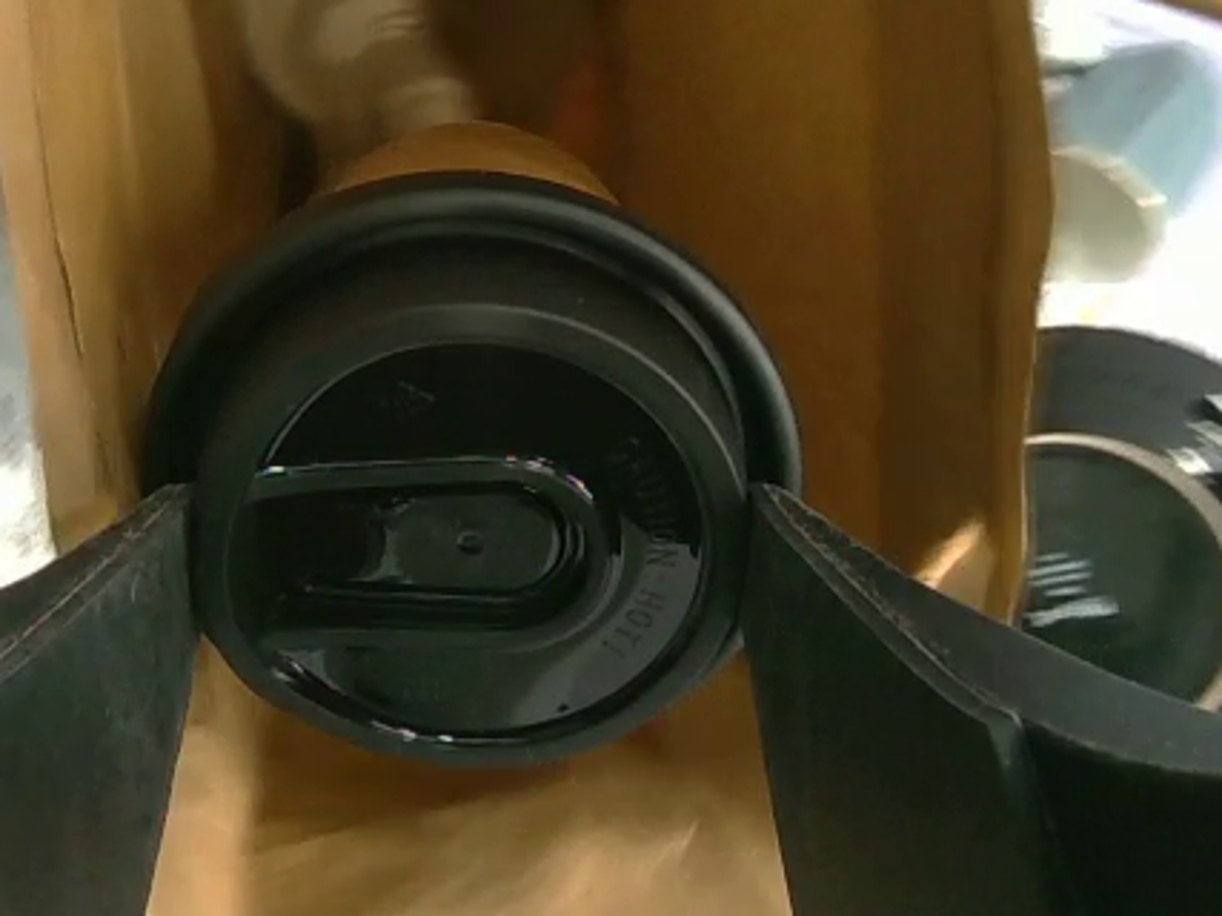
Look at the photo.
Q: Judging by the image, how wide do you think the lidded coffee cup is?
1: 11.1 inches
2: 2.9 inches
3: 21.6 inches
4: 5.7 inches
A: 2: 2.9 inches
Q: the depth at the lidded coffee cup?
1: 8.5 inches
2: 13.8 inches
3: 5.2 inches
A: 3: 5.2 inches
